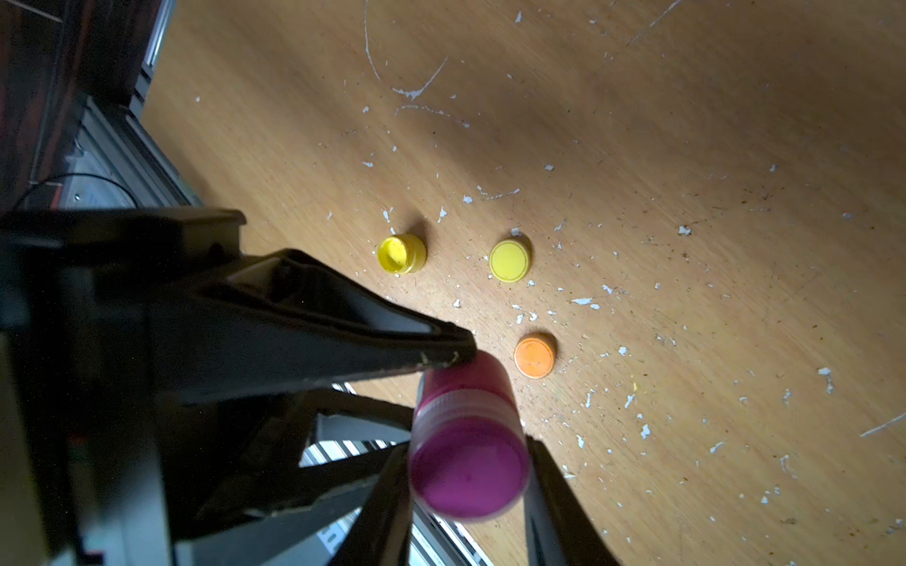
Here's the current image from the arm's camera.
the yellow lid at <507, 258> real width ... 3.1 centimetres
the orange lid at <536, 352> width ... 3.2 centimetres
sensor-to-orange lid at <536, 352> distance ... 25.5 centimetres
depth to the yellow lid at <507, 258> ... 25.3 centimetres
